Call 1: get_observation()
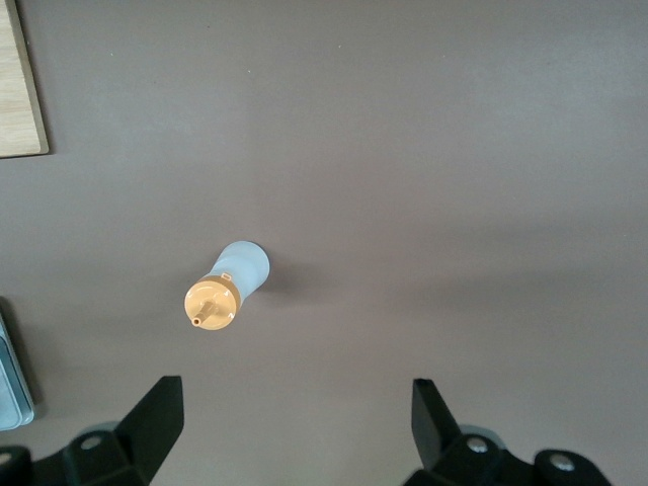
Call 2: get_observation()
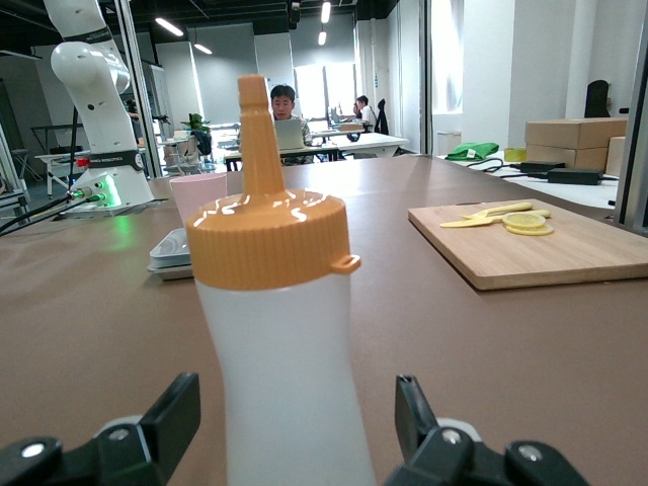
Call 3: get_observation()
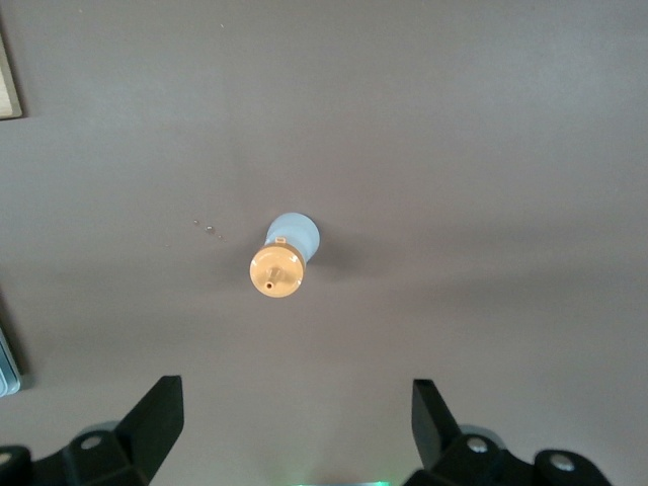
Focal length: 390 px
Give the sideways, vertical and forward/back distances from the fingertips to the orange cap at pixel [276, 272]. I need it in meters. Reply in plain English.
0.04 metres to the left, 0.01 metres up and 0.22 metres forward.
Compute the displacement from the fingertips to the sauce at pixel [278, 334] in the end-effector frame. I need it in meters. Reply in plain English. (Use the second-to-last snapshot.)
0.00 metres to the left, 0.04 metres up and 0.04 metres back, relative to the hand.
